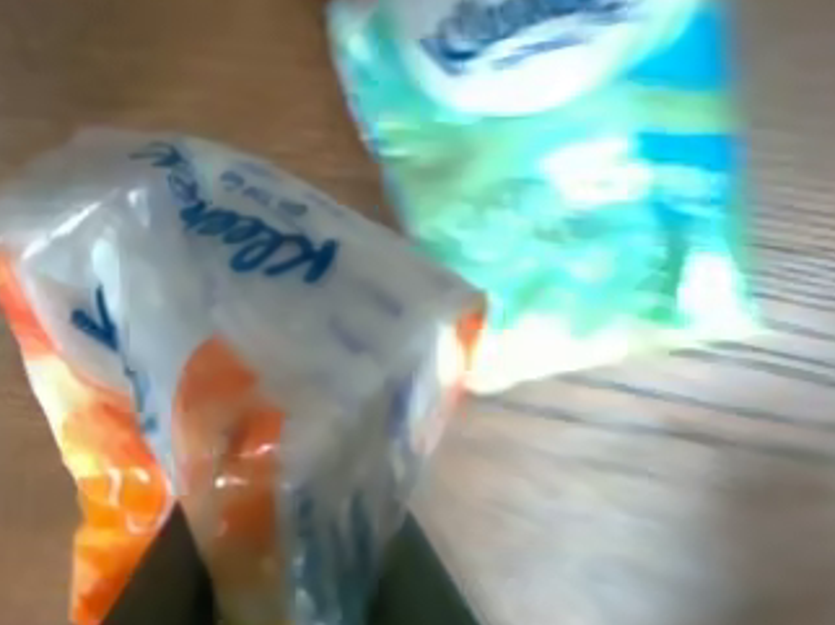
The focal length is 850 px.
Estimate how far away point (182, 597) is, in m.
0.068
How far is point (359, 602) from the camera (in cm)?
7.3
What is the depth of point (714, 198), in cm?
13.4
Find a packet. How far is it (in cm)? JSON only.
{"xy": [530, 45], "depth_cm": 12.4}
